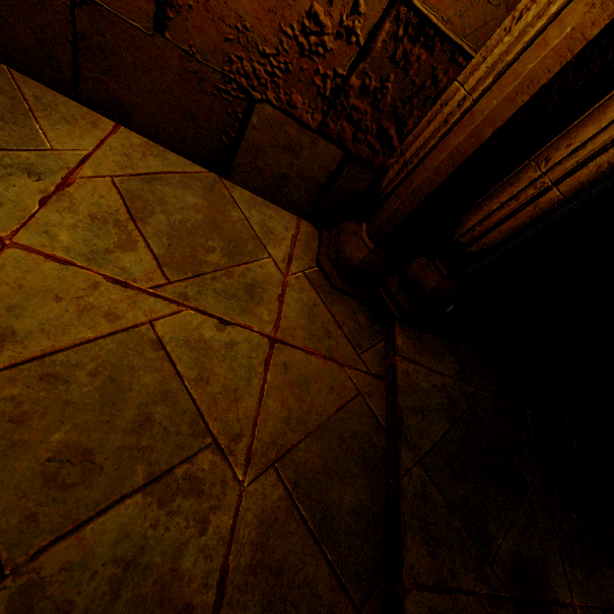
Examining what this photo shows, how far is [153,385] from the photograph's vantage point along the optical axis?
1.28 meters

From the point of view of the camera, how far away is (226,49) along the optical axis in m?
1.45

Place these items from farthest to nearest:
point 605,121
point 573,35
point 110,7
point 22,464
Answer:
point 110,7, point 605,121, point 573,35, point 22,464

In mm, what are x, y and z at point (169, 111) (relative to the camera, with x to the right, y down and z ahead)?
(-721, -1029, 1706)

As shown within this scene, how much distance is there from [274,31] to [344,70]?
33 centimetres

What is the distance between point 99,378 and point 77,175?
1.00 metres

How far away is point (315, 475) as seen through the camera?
1417 millimetres

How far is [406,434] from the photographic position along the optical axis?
1.63 meters

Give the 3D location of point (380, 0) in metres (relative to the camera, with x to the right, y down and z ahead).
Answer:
(0.28, -1.19, 1.26)

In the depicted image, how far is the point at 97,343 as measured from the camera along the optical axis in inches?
49.3

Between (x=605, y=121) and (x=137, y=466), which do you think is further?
(x=605, y=121)

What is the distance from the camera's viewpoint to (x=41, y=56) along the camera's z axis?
5.16ft

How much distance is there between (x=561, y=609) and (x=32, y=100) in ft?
11.8

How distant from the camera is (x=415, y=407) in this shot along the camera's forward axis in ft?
5.72

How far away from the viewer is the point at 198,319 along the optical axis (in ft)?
4.90

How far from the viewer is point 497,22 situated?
1262 millimetres

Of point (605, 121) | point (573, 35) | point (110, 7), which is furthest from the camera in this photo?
point (110, 7)

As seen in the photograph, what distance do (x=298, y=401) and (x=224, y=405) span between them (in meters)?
0.35

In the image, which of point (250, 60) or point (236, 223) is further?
point (236, 223)

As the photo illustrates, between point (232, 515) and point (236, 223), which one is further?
point (236, 223)

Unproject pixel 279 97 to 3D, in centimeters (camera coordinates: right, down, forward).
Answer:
(-13, -102, 158)

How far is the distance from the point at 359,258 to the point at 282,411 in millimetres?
971

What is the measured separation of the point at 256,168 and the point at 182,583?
6.28ft
